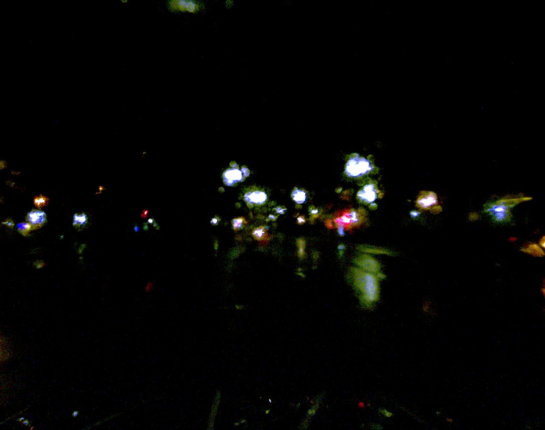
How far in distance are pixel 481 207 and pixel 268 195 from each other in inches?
2076

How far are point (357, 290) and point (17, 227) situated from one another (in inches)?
1433

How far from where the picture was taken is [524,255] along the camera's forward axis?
12434mm

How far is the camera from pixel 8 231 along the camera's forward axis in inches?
1360

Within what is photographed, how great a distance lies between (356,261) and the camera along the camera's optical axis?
14.2 m

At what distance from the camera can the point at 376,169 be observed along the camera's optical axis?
68.8 m

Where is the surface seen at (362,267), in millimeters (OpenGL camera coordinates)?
(3230, -2008, -12354)

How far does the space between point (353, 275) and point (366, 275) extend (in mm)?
475

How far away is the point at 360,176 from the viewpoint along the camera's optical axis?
6202cm

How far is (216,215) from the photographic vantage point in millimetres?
74564

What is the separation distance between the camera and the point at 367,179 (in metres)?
63.3

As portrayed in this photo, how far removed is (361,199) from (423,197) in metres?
54.4

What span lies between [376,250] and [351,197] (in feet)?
153

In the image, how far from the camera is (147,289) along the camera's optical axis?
8.09m

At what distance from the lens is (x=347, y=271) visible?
11.4 meters

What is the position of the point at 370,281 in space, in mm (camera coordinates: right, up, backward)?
(2644, -1913, -9305)

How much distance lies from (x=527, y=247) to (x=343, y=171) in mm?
63519

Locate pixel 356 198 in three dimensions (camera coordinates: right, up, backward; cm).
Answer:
(1692, 335, -7043)
